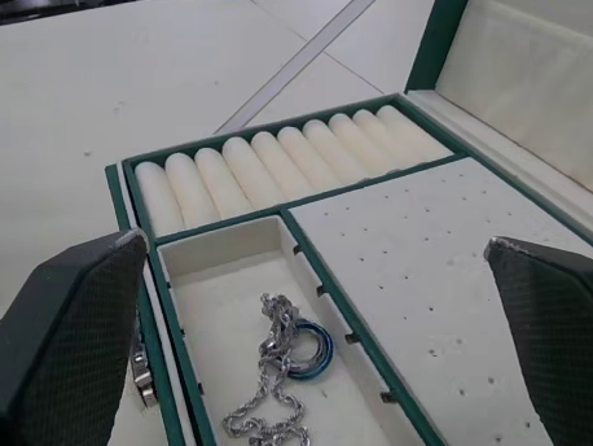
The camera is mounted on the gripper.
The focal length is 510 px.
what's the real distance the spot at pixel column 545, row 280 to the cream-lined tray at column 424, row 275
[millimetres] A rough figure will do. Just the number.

98

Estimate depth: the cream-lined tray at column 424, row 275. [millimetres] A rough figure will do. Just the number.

180

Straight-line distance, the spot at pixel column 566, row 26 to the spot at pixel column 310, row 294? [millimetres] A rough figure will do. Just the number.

169

